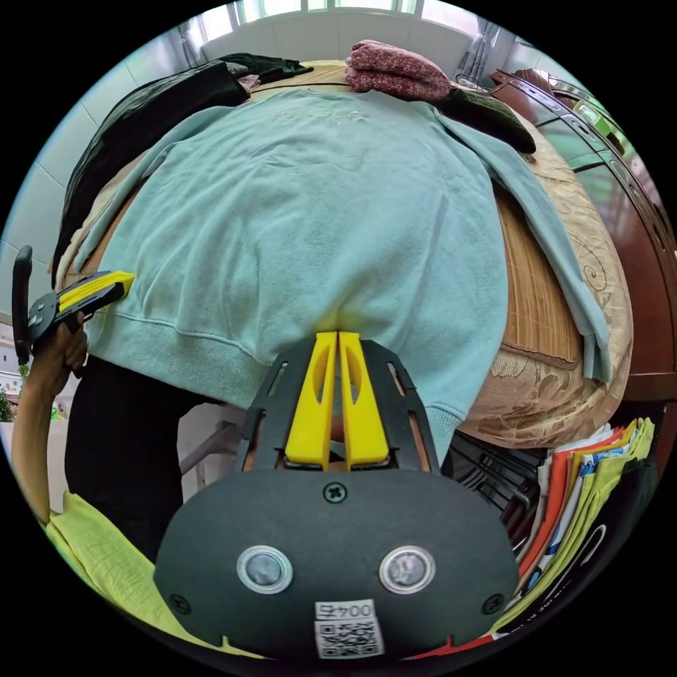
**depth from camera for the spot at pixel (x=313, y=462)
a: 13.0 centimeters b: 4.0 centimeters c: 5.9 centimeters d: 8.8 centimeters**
c

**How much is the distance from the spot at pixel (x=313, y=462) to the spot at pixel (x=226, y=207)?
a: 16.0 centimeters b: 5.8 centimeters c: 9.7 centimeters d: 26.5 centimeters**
d

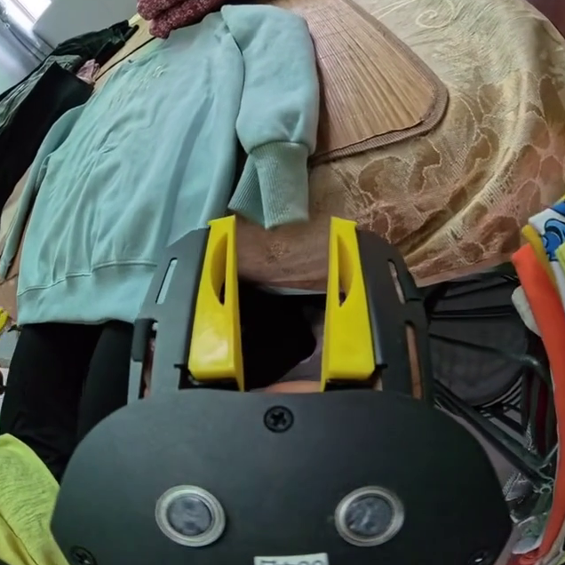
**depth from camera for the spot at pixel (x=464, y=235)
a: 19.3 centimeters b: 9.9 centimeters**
a

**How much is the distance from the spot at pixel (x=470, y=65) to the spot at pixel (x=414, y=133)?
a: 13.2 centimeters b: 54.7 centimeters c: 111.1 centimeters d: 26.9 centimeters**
a

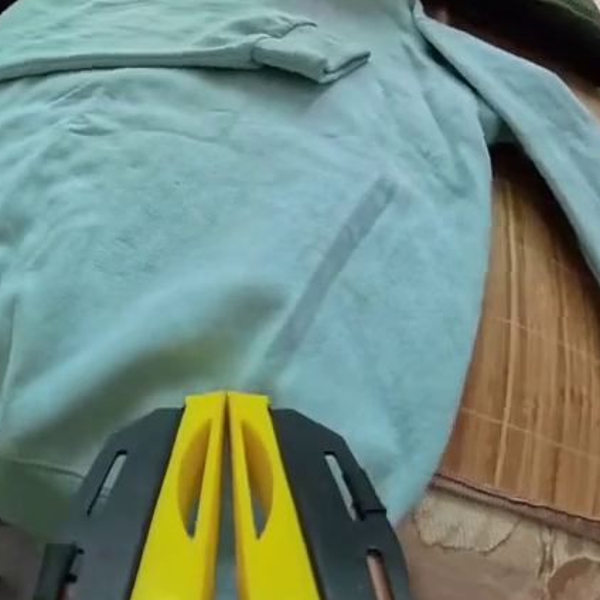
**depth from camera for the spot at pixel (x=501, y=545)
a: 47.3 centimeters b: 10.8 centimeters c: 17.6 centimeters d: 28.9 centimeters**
c

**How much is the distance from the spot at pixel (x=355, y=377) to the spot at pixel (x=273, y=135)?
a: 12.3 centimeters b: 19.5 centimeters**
b

